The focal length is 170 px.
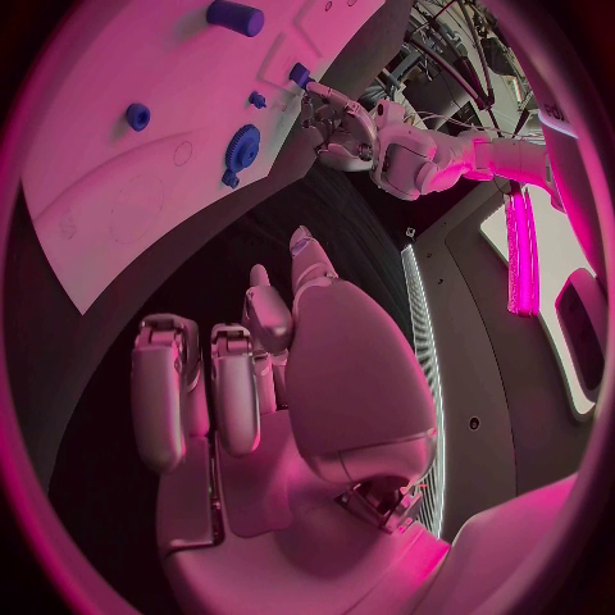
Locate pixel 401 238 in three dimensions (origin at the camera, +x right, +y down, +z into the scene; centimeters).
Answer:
(156.6, -86.7, 237.8)

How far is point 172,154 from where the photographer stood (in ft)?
0.36

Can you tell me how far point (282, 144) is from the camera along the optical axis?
0.30 meters

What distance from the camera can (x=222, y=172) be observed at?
0.671 ft

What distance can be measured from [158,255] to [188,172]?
0.11m

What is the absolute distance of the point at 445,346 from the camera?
4.307 ft

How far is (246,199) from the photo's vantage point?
37.5 centimetres

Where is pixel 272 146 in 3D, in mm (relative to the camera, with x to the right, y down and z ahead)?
(-57, -247, 274)

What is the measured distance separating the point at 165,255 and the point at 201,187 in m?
0.10

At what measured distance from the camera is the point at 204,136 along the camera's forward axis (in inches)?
5.07

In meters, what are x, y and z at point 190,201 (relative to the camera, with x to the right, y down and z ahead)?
(-0.148, -0.112, 0.184)

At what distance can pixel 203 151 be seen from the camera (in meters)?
0.14

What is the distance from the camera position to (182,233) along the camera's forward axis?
0.755 feet

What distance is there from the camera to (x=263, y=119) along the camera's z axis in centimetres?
19.1

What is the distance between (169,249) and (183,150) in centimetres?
14.3

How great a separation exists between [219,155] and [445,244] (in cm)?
274.5

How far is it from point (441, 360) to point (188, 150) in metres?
1.91
